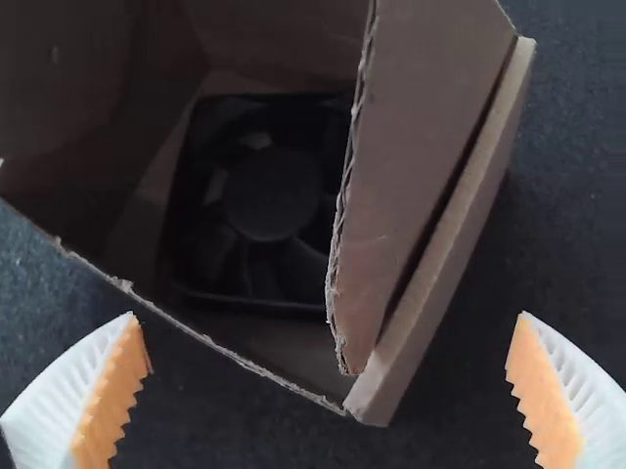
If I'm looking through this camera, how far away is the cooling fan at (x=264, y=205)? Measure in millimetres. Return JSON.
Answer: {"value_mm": 220}
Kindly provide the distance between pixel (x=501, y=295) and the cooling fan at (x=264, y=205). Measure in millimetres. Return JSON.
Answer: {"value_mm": 106}
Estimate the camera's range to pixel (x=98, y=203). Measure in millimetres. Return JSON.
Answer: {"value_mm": 245}
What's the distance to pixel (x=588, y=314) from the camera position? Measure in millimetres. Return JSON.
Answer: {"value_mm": 203}
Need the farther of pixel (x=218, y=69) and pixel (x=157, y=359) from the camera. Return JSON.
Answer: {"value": "pixel (x=218, y=69)"}
